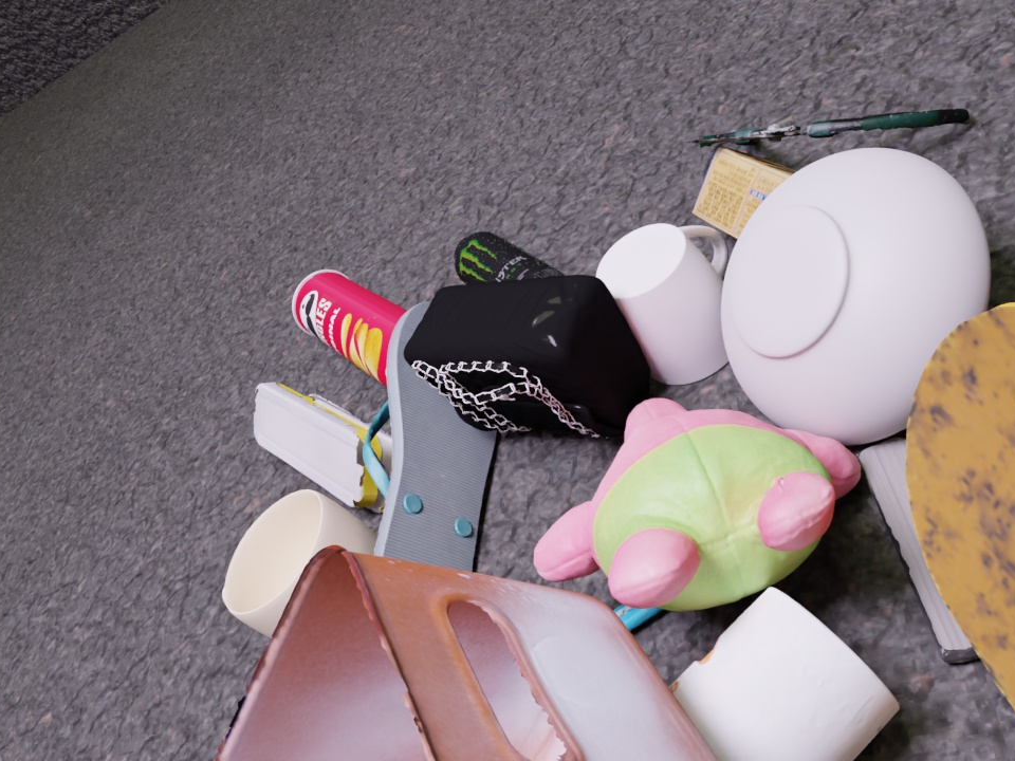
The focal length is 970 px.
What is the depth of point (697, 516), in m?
0.500
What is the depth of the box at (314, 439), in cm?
83.7
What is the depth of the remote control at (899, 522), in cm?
50.9
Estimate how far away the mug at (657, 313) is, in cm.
68.2
